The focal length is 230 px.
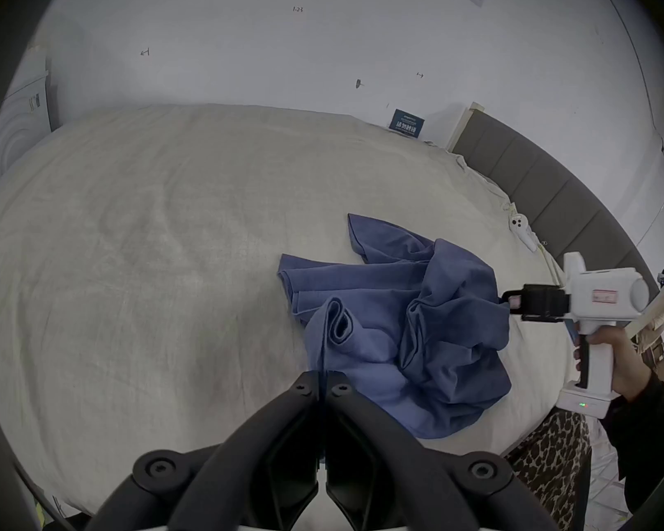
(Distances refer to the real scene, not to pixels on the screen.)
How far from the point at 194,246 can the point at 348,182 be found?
1.058ft

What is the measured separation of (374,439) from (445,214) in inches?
21.27

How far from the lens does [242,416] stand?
16.5 cm

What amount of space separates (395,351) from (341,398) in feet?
0.558

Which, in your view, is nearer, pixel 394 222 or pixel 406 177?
pixel 394 222

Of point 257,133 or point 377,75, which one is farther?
point 377,75

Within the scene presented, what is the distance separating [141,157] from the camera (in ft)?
1.121

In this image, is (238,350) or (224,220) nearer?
(238,350)

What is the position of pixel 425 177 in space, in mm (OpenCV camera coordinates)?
(269, -254, 609)

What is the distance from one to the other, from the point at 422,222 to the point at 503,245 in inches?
10.69

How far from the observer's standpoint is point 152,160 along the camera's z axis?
0.342m

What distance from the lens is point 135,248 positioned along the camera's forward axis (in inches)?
8.88

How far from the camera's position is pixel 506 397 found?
245mm

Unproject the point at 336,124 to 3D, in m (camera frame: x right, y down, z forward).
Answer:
(0.019, -0.527, 0.766)

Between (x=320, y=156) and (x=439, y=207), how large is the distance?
1.010ft

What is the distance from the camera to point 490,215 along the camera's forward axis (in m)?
0.584

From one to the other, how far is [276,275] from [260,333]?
76mm

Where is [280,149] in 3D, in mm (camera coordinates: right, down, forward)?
(-117, -268, 486)

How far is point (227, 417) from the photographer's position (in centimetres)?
16.0

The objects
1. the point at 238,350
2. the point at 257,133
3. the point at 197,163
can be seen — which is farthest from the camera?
the point at 257,133

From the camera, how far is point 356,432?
2.41 inches

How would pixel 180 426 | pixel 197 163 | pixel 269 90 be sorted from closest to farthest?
pixel 180 426 → pixel 197 163 → pixel 269 90

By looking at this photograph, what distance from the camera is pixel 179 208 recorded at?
0.285 m
